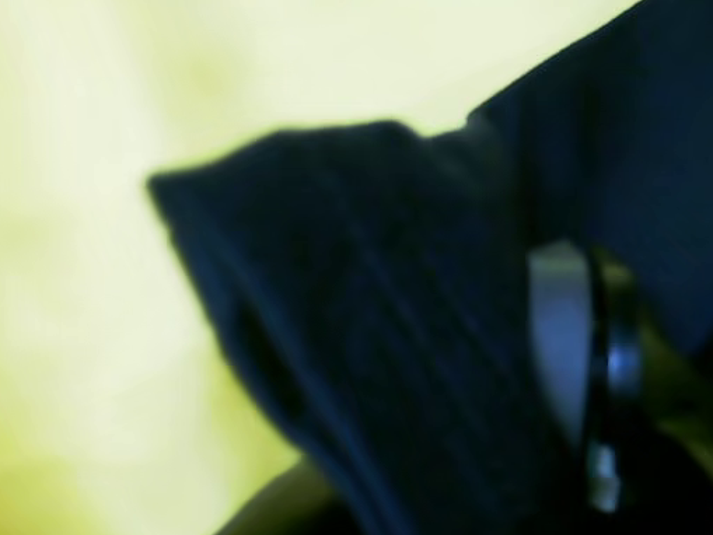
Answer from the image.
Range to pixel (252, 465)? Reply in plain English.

About 0.187 meters.

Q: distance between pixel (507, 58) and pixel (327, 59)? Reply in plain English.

About 0.047 meters, straight-line.

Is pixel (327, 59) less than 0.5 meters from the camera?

yes

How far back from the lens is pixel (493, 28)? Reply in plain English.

Somewhere near 0.207 meters.

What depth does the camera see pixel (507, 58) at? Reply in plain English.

About 0.206 meters.

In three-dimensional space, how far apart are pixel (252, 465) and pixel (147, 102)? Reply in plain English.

Best guess: 0.086 meters.

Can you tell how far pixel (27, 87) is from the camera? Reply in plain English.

Estimated at 0.189 meters.

